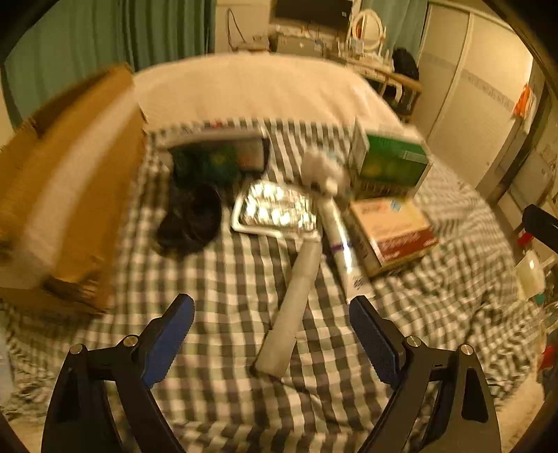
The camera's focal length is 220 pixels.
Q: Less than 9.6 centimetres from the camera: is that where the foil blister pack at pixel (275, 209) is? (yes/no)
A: No.
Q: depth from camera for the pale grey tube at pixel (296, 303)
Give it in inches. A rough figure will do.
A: ~6 inches.
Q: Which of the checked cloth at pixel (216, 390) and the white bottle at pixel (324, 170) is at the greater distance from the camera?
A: The white bottle.
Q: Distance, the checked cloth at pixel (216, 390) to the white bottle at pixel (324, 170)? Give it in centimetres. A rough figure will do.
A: ~23 centimetres.
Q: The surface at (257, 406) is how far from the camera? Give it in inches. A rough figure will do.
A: ~5 inches.
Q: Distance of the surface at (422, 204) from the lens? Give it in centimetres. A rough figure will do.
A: ~23 centimetres.
